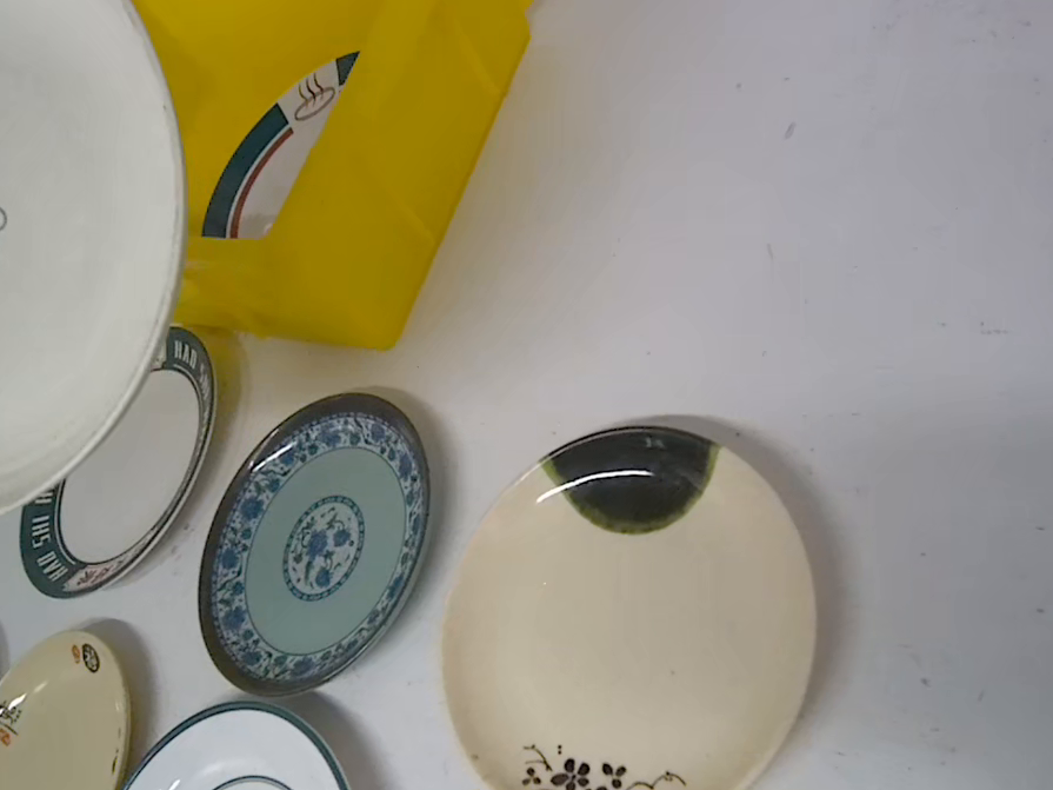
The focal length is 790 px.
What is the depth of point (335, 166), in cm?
37.4
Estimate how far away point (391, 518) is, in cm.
39.4
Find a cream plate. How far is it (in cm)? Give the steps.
Pixel: (628, 621)
Endpoints: (458, 578), (803, 693)
Span in pixels = √((803 − 458)² + (693 − 578)²) = 364 px
Physical span ≈ 14.7 cm
Distance = focal length × physical span ÷ span in pixels = 790 × 14.7 ÷ 364 = 31.9 cm
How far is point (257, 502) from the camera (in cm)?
44.2
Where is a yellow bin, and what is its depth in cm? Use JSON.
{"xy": [424, 12], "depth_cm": 39.5}
